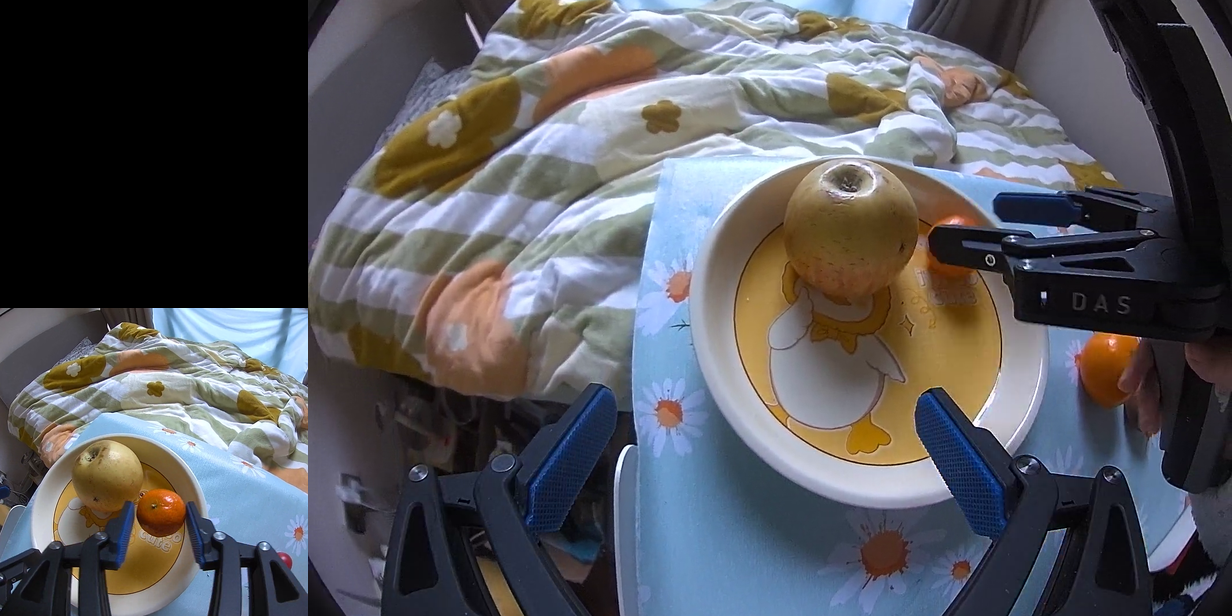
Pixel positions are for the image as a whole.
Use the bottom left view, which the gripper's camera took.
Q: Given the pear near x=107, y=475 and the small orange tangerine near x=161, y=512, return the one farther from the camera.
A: the pear
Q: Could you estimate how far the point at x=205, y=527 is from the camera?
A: ~7.9 centimetres
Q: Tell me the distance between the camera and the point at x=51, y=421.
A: ~55.6 centimetres
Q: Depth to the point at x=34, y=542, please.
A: ~12.3 centimetres
